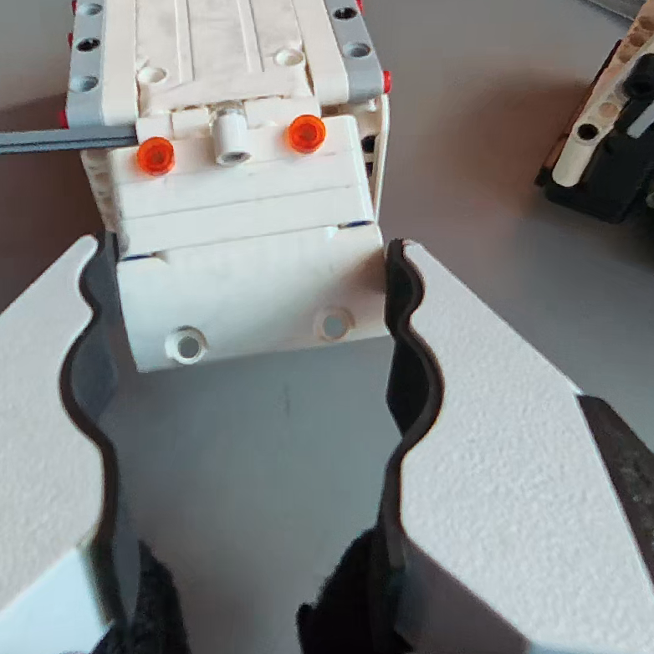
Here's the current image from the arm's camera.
**Report the depth value at pixel (4, 616).**
6.2 cm.

**Distance of pixel (510, 136) from the lens?**
23.2 cm.

**Tell me how far into the scene pixel (22, 333) sits, measured from the camera.**
9.9 cm.

